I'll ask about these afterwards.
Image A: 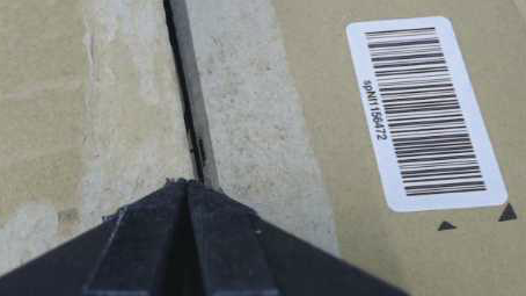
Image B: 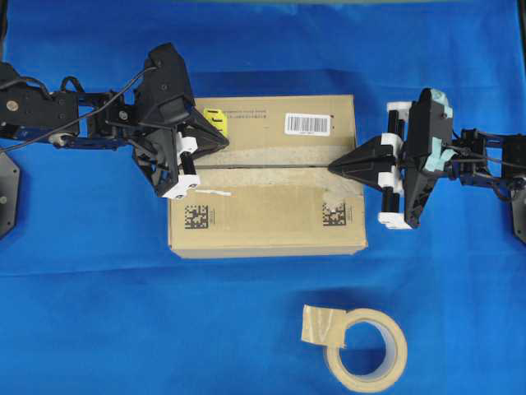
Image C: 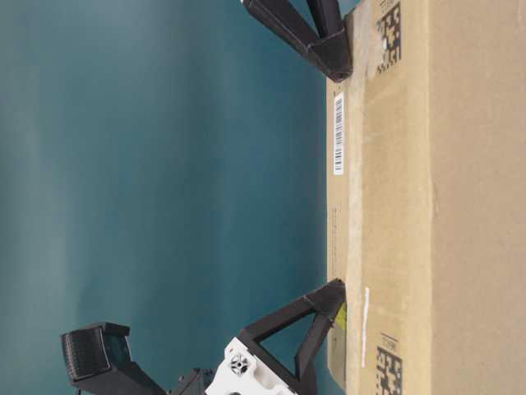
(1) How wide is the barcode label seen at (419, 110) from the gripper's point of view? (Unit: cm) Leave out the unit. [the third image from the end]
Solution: 2.7
